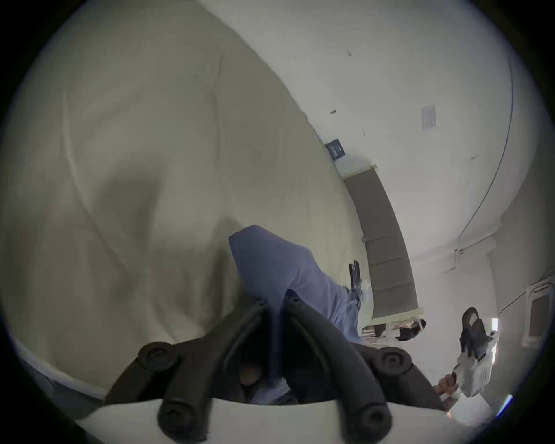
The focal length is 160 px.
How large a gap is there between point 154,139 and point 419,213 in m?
2.834

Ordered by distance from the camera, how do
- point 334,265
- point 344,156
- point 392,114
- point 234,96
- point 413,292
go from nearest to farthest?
point 234,96, point 334,265, point 413,292, point 392,114, point 344,156

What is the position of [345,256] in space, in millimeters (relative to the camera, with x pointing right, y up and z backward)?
(254, -127, -571)

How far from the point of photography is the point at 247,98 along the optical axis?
0.258 metres

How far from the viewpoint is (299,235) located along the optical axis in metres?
0.290

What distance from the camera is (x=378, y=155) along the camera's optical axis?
3.860ft

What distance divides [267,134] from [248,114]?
5.8cm

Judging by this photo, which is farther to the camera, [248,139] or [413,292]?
[413,292]

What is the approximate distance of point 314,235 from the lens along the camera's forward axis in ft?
1.156

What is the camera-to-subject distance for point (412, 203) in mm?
1657

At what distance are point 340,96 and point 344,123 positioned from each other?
215mm

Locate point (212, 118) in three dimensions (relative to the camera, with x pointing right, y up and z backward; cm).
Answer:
(-8.1, 12.9, -16.7)

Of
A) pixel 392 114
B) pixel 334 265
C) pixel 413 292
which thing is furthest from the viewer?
pixel 392 114

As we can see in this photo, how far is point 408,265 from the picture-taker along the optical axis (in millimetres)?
755

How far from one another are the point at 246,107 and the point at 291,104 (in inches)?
21.56

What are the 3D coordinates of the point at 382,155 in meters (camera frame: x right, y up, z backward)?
(0.921, 0.587, -1.176)

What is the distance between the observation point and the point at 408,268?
0.746 m

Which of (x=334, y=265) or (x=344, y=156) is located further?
(x=344, y=156)

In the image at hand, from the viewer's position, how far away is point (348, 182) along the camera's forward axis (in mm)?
1280

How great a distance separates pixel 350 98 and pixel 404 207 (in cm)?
163.9

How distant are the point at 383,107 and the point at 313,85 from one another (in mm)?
531

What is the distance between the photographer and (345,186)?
1.257 metres

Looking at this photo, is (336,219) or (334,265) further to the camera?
(336,219)
